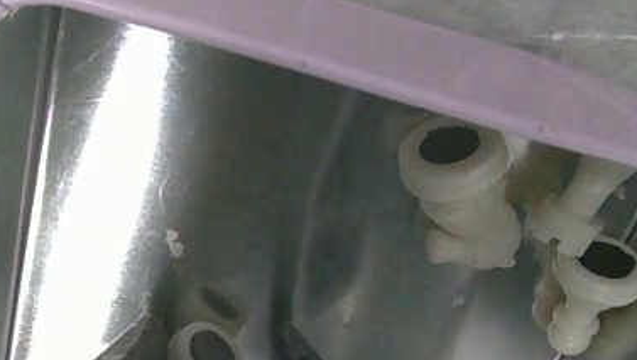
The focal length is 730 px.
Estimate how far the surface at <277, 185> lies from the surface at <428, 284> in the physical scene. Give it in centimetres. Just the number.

3.7

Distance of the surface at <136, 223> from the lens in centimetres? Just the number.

13.9

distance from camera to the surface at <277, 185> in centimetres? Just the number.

13.8

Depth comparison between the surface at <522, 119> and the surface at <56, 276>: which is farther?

surface at <56, 276>

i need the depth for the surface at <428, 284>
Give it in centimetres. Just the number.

14.8

